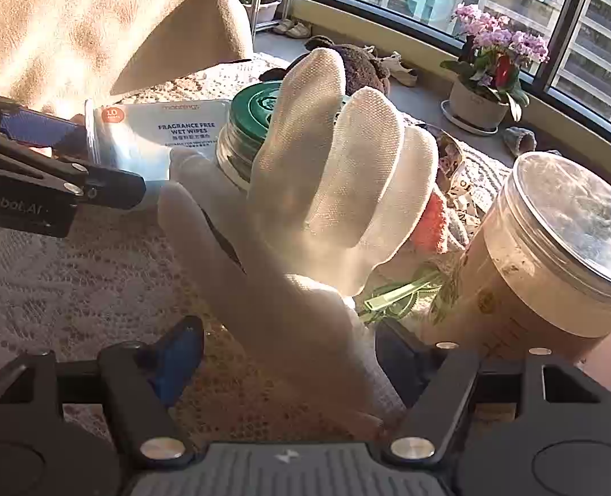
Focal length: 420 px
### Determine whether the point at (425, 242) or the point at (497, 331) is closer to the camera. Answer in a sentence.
The point at (497, 331) is closer to the camera.

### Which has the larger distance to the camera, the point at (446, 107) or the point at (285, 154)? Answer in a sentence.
The point at (446, 107) sits farther back.

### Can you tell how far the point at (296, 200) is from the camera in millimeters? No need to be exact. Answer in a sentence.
I'd say 149 millimeters.

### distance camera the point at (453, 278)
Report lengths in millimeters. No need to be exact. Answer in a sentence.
It's about 175 millimeters away.

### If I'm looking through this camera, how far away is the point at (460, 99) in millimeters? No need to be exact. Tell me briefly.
1585 millimeters.

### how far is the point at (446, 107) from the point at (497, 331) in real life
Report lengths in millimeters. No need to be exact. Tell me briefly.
Approximately 1721 millimeters.

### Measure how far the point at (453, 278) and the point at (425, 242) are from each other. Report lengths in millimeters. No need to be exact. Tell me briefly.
Around 40 millimeters.

